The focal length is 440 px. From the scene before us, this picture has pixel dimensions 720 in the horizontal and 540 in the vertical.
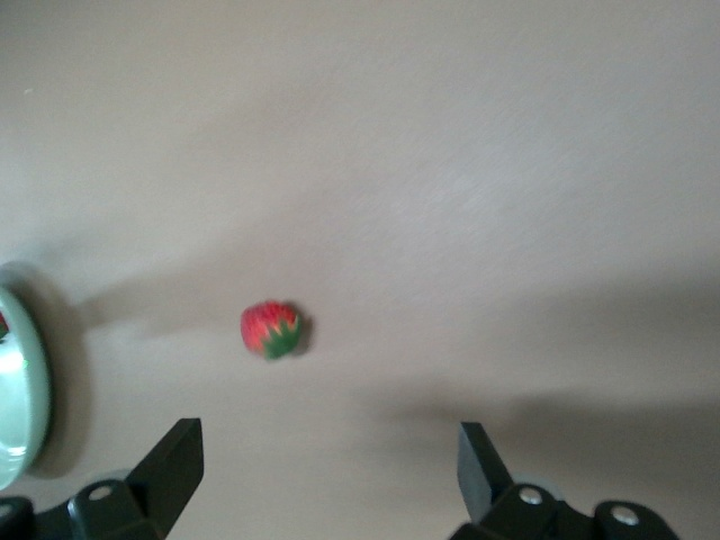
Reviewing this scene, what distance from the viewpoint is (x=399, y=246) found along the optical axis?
8.94 inches

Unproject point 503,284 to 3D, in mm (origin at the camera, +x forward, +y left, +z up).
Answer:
(204, -66, -6)

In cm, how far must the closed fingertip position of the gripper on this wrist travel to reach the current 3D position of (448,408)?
7.9

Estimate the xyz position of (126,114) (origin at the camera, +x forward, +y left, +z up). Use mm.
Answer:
(317, 173, 116)

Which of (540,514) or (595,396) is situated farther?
(595,396)

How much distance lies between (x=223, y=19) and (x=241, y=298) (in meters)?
0.176

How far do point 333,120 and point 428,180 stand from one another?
6.5cm

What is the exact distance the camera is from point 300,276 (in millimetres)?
256

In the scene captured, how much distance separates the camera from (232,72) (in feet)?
0.884

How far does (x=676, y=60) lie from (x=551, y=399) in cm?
14.9

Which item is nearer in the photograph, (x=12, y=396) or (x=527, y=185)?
(x=527, y=185)

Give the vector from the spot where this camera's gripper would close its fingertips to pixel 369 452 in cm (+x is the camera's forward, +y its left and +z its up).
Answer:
(7.9, -1.5, -4.1)

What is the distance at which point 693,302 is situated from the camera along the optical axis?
0.562ft

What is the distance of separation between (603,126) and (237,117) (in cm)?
20.2

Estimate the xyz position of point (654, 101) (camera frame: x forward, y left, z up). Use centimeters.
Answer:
(17.3, -11.7, 6.8)

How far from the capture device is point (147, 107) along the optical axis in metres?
0.306

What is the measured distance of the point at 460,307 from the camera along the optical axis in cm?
21.5

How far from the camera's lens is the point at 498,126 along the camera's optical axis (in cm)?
20.1

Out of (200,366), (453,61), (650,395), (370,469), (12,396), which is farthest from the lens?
(12,396)

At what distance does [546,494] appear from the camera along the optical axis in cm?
10.4

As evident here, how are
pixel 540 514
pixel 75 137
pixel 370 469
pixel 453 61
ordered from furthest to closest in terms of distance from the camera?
pixel 75 137 → pixel 370 469 → pixel 453 61 → pixel 540 514

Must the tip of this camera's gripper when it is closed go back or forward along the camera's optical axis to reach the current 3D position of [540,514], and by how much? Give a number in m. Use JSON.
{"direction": "back", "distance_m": 0.066}

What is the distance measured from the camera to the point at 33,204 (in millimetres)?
378

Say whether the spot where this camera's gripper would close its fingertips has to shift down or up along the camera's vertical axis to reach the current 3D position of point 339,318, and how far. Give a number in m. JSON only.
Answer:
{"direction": "up", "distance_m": 0.033}

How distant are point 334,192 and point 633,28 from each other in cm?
15.3

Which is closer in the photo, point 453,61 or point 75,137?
point 453,61
